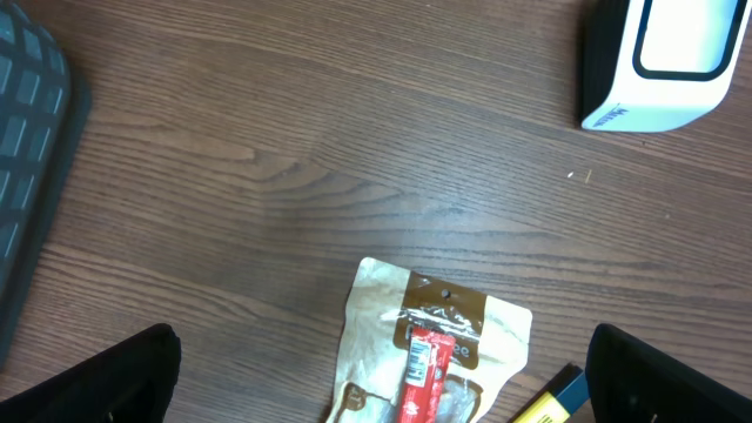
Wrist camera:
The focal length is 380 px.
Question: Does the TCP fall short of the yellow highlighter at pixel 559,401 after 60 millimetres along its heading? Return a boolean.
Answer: true

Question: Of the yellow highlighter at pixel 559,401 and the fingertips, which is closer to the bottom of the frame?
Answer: the yellow highlighter at pixel 559,401

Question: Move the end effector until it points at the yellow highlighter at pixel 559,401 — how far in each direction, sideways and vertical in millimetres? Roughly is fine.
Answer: 151 millimetres right / 206 millimetres down

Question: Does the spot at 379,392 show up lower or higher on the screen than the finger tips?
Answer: lower

